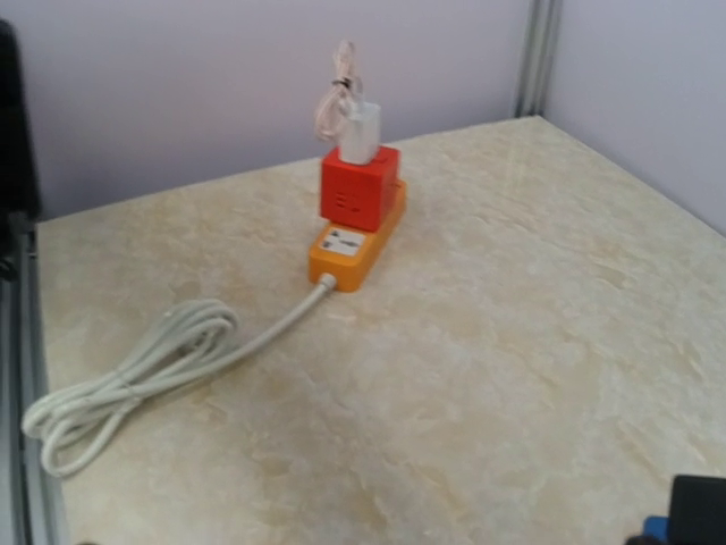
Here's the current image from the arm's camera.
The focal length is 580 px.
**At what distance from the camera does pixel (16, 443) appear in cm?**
37.6 centimetres.

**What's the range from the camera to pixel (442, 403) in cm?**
42.0 centimetres.

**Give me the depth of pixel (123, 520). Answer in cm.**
33.6 centimetres.

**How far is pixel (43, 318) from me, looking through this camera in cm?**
47.4 centimetres.

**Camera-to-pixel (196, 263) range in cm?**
54.0 centimetres.

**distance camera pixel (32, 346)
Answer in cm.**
45.2 centimetres.

